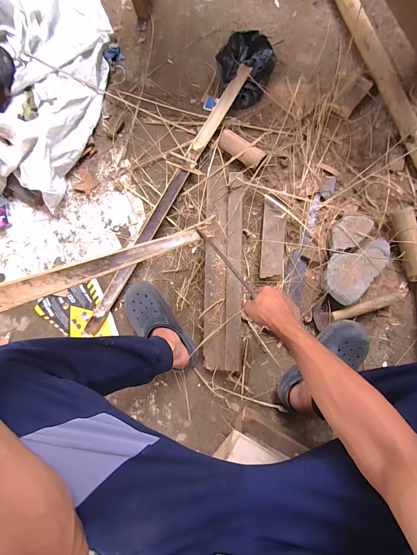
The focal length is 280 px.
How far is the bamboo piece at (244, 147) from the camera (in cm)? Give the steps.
Opposite edges: (220, 137), (260, 163)
Physical size ≈ 13.7 cm
Apparent size = √((260 − 220)² + (163 − 137)²) = 48 px
Distance = focal length × physical size / apparent size = 280 × 13.7 / 48 = 79.9 cm
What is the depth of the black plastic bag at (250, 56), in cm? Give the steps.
Opposite edges: (246, 31), (246, 109)
Physical size ≈ 22.2 cm
Apparent size = 109 − 31 = 78 px
Distance = focal length × physical size / apparent size = 280 × 22.2 / 78 = 79.7 cm
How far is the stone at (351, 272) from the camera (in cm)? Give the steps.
Opposite edges: (383, 238), (333, 299)
Physical size ≈ 19.8 cm
Apparent size = √((383 − 333)² + (299 − 238)²) = 79 px
Distance = focal length × physical size / apparent size = 280 × 19.8 / 79 = 70.2 cm
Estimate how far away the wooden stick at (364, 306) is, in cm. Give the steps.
Opposite edges: (332, 317), (406, 293)
Physical size ≈ 19.9 cm
Apparent size = √((406 − 332)² + (317 − 293)²) = 78 px
Distance = focal length × physical size / apparent size = 280 × 19.9 / 78 = 71.4 cm
